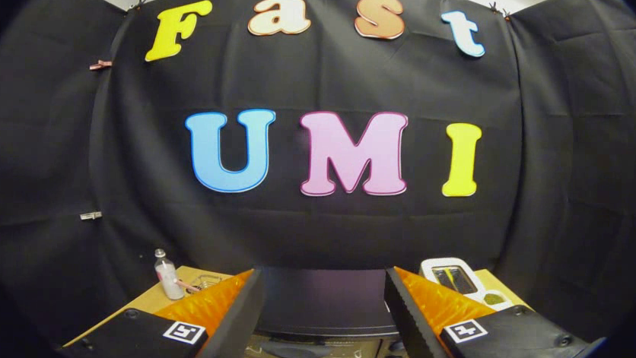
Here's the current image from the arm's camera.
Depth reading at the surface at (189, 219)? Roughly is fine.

83 cm.

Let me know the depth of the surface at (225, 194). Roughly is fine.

Estimated at 84 cm.

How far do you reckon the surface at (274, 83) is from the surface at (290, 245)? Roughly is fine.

They're about 66 cm apart.

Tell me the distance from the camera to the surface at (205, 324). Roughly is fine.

Close to 8 cm.

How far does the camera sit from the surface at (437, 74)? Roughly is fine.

The camera is 80 cm from the surface at (437, 74).

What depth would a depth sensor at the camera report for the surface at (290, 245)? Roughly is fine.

I'd estimate 85 cm.

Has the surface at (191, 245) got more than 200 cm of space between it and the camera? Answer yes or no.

no

